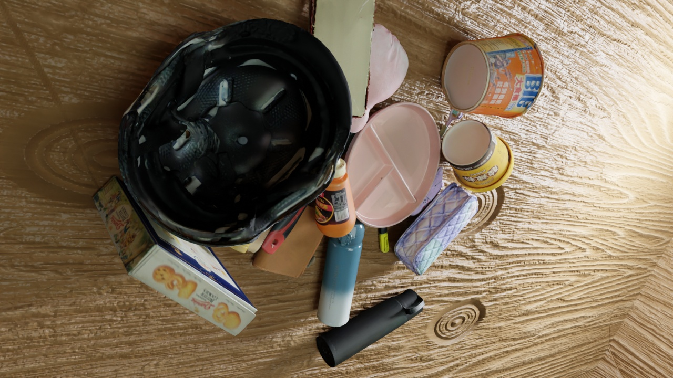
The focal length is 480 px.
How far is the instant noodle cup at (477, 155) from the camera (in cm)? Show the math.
Edges: (441, 153), (512, 154)
Actual size across the line of sight ≈ 13.5 cm
Size in the image = sqrt((512 - 441)^2 + (154 - 153)^2) = 71 px
Depth = focal length * actual size / size in the image = 480 * 13.5 / 71 = 91.3 cm
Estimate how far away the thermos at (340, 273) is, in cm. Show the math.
Edges: (357, 221), (339, 327)
Actual size across the line of sight ≈ 19.9 cm
Size in the image = sqrt((357 - 339)^2 + (327 - 221)^2) = 108 px
Depth = focal length * actual size / size in the image = 480 * 19.9 / 108 = 88.4 cm
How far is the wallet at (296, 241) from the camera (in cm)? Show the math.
Edges: (253, 265), (314, 211)
Actual size across the line of sight ≈ 13.9 cm
Size in the image = sqrt((314 - 253)^2 + (265 - 211)^2) = 81 px
Depth = focal length * actual size / size in the image = 480 * 13.9 / 81 = 82.4 cm
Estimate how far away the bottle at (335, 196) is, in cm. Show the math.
Edges: (338, 159), (351, 230)
Actual size across the line of sight ≈ 11.3 cm
Size in the image = sqrt((351 - 338)^2 + (230 - 159)^2) = 72 px
Depth = focal length * actual size / size in the image = 480 * 11.3 / 72 = 75.3 cm
